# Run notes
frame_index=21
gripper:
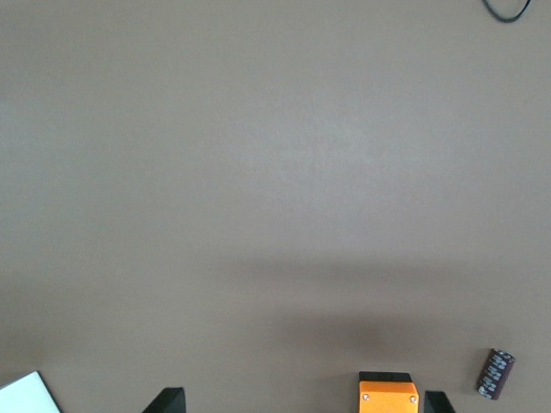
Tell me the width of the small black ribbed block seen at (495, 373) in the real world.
Maybe 3.4 cm.

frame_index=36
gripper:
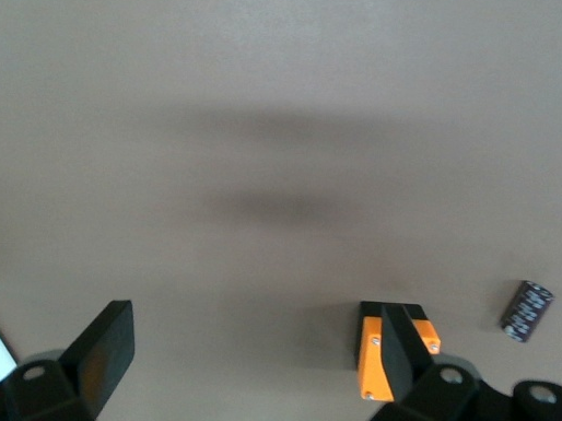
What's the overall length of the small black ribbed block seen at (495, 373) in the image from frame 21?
Probably 6.6 cm.

